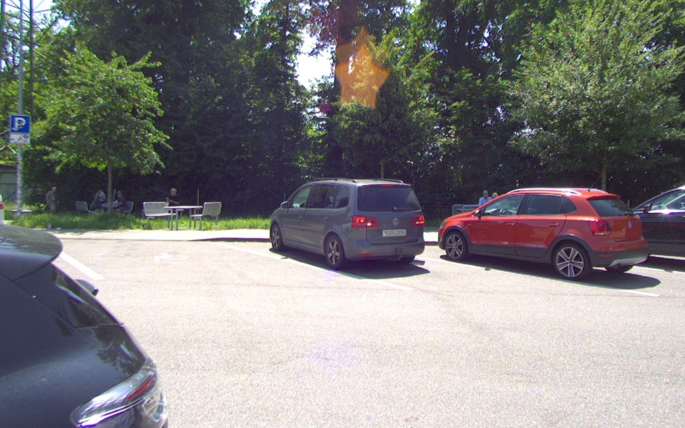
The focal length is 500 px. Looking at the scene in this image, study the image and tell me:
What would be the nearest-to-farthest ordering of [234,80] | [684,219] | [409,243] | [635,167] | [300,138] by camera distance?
1. [409,243]
2. [684,219]
3. [635,167]
4. [300,138]
5. [234,80]

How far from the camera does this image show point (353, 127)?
18035 millimetres

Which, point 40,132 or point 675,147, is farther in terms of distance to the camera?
point 40,132

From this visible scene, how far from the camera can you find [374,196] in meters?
10.1

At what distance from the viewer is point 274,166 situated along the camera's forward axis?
92.7ft

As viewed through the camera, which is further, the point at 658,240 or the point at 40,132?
the point at 40,132

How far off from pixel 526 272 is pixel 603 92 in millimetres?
9941

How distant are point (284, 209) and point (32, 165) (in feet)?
83.3

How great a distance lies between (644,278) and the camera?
8.55 meters

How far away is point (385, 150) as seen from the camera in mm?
18494

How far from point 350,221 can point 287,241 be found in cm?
258

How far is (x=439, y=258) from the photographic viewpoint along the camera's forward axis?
10.5 meters

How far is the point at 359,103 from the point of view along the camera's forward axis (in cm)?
1856

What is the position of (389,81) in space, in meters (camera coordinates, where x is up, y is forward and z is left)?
(4.68, 18.35, -1.73)

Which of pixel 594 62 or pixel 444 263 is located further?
pixel 594 62

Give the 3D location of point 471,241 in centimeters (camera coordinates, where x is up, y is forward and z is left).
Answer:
(-53, 1009, -255)

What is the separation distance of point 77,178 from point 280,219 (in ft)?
74.1

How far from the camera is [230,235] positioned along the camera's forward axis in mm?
13428

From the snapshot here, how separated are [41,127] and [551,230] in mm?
30375

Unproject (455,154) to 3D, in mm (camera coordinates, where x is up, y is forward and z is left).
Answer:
(3036, 26587, -5890)

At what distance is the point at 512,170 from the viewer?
2393cm

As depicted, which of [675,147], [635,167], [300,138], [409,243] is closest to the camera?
[409,243]

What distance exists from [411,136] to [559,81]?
560 cm
